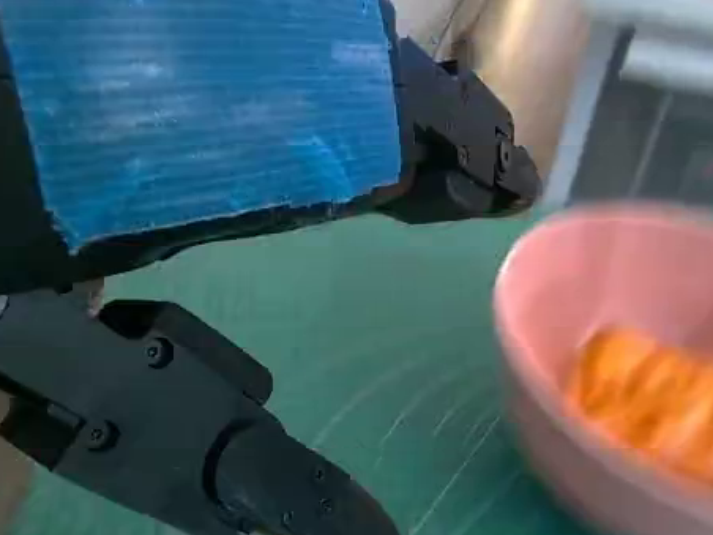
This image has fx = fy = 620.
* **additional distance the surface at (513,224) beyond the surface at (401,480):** 18 centimetres.
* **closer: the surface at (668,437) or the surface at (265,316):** The surface at (668,437).
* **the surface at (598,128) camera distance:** 98 centimetres.
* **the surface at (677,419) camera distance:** 26 centimetres.
